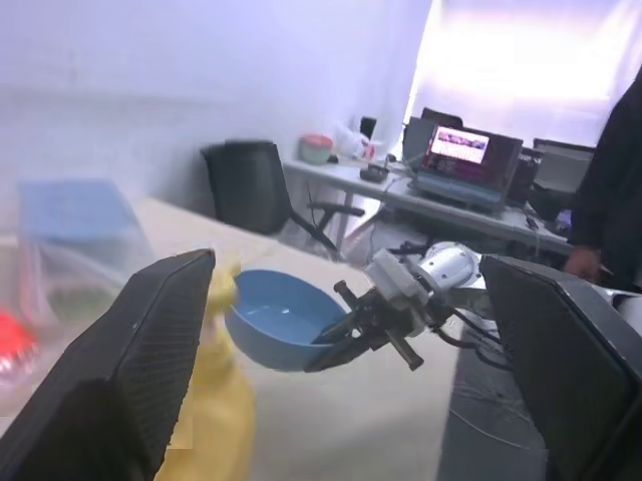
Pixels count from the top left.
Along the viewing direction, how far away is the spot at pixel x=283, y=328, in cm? 43.0 centimeters
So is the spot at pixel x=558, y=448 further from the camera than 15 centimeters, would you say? nope
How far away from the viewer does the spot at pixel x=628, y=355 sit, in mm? 60 millimeters
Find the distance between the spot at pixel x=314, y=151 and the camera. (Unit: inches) 60.3 inches
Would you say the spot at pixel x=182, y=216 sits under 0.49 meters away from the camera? nope
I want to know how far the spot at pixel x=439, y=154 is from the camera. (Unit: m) 1.546 meters
